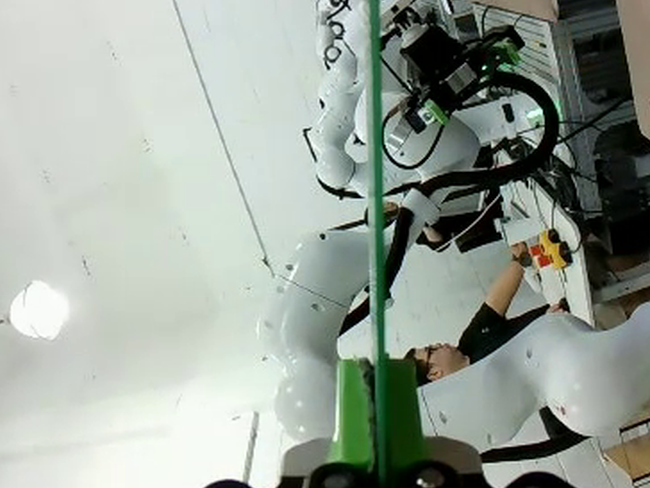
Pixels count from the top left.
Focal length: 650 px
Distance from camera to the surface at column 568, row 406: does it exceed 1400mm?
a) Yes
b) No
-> b) No
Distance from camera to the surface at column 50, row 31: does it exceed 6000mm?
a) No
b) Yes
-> a) No
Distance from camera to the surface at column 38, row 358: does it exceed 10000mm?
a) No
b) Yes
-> a) No
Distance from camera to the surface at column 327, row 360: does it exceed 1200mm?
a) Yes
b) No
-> b) No
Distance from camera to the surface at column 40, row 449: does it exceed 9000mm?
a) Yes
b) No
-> b) No
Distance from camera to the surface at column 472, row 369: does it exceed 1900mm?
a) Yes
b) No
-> b) No
